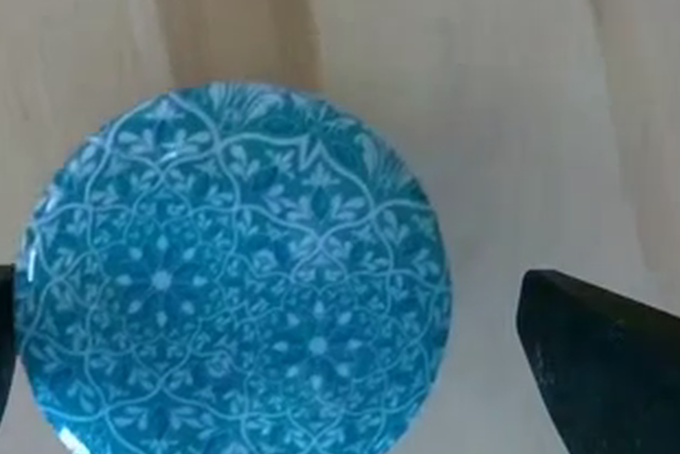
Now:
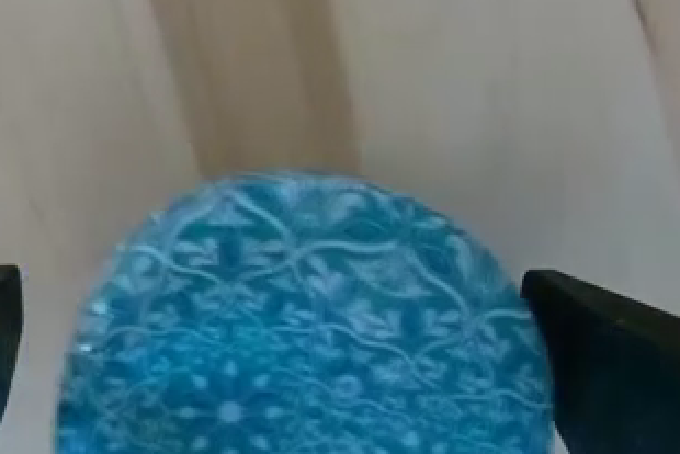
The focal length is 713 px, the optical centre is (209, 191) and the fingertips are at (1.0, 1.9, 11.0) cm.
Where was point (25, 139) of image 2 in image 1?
[18, 53]
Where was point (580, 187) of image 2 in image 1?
[519, 128]
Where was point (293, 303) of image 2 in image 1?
[217, 186]
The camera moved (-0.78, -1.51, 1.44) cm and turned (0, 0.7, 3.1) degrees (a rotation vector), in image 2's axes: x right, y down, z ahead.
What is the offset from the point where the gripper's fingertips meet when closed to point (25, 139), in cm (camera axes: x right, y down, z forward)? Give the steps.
Same point in image 1: (18, 53)
Lens distortion: small
Corrected for the turn = (18, 53) rotated by (0, -0.7, -3.1) degrees = (1, 63)
Parallax in y = 63 - 139 = -76 px
Pixels from centre = 63 - 191 = -128 px
Depth = (focal length · move down - pixels from centre · move ahead) / parallax = (713 · (-1.51) - (-128) · 1.44) / (-76) = (-1076.63 - (-184.32)) / (-76) = -892.31 / (-76) = 11.7 cm
Right of the camera = (x - centre x) · depth / focal length = (25 - 209) · 11.7 / 713 = -3.0 cm
Down from the camera = (y - centre y) · depth / focal length = (139 - 191) · 11.7 / 713 = -0.9 cm
From the fingertips = (right, down, depth) - fingertips = (-3.0, -0.9, 11.7) - (1.0, 1.9, 11.0) = (-4.0, -2.8, 0.7) cm
Would the fingertips close on that exact spot? no
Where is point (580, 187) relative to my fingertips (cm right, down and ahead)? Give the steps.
Same point in image 1: (519, 128)
Lens distortion: small
Corrected for the turn = (519, 128) rotated by (0, -0.7, -3.1) degrees = (505, 112)
Parallax in x = 505 - 580 = -75 px
Pixels from centre = 505 - 209 = 296 px
Depth = (focal length · move right - pixels from centre · move ahead) / parallax = (713 · (-0.78) - 296 · 1.44) / (-75) = (-556.14 - 426.24) / (-75) = -982.38 / (-75) = 13.1 cm
Right of the camera = (x - centre x) · depth / focal length = (580 - 209) · 13.1 / 713 = 6.8 cm
Down from the camera = (y - centre y) · depth / focal length = (187 - 191) · 13.1 / 713 = -0.1 cm
From the fingertips = (right, down, depth) - fingertips = (6.8, -0.1, 13.1) - (1.0, 1.9, 11.0) = (5.8, -2.0, 2.1) cm
Would the fingertips close on that exact spot? no
